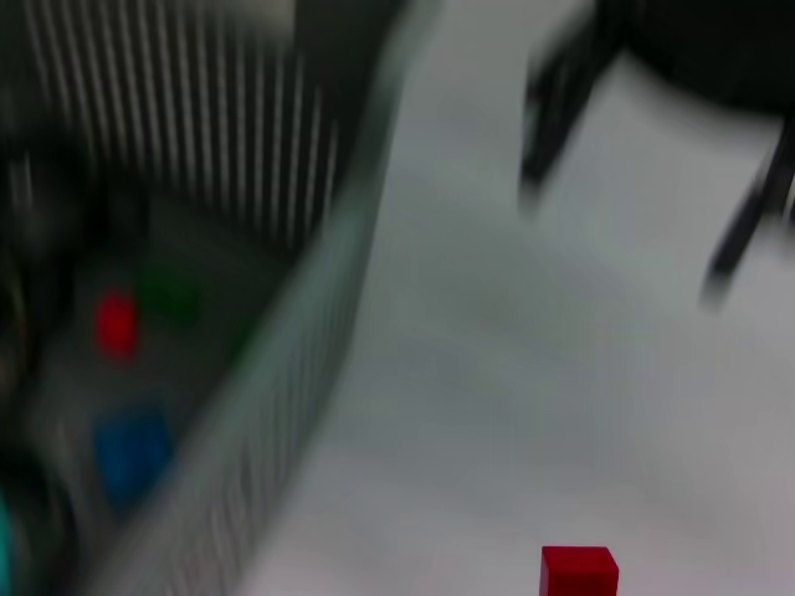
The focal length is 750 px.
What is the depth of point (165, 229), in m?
0.424
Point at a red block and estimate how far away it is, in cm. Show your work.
Location: (117, 311)
Endpoints: (96, 325), (137, 325)
Apparent size = 137 − 96 = 41 px
Actual size ≈ 2.1 cm
Depth = focal length × actual size / apparent size = 750 × 2.1 / 41 = 38.4 cm
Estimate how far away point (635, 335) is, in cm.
43.5
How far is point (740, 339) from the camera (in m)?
0.444
